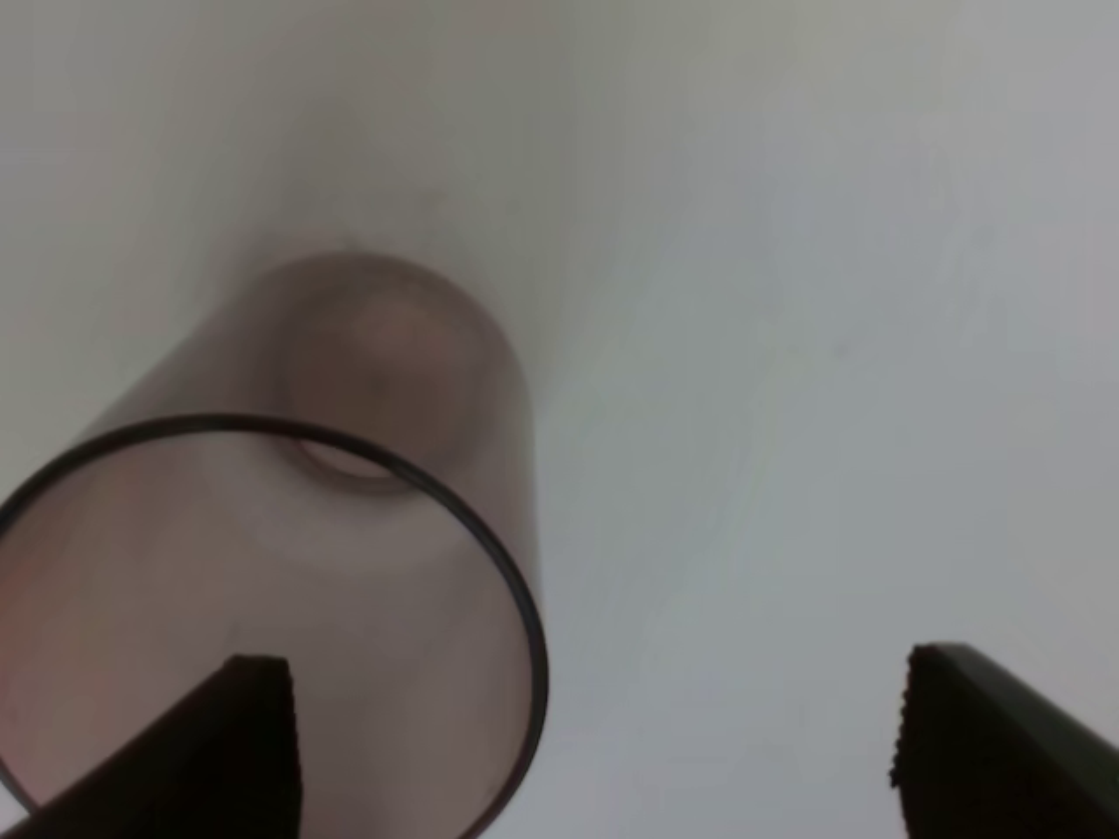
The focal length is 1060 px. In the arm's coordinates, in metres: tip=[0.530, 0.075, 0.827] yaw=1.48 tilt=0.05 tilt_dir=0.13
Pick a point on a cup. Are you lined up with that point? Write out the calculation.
Cup: pixel (404, 402)
Going straight down, the gripper lands at: (574, 358)
Error right in the image: about -0.034 m
Error up in the image: about -0.009 m
Image right, in the arm's axes = (cos(yaw), sin(yaw)) = (cos(1.48), sin(1.48)) = (0.091, 0.996)
Image up, in the arm's axes = (-sin(yaw), cos(yaw)) = (-0.996, 0.091)
Move = error right * image right + error up * image up = -0.034 * (0.091, 0.996) + (-0.009) * (-0.996, 0.091) = (0.006, -0.035) m
Goal = tip + move = (0.530, 0.075) + (0.006, -0.035) = (0.536, 0.040) m
Length of the move = sqrt(0.006^2 + (-0.035)^2) = 0.036 m
Lined up (within 0.02 m)? 0.036 >= 0.02, so no
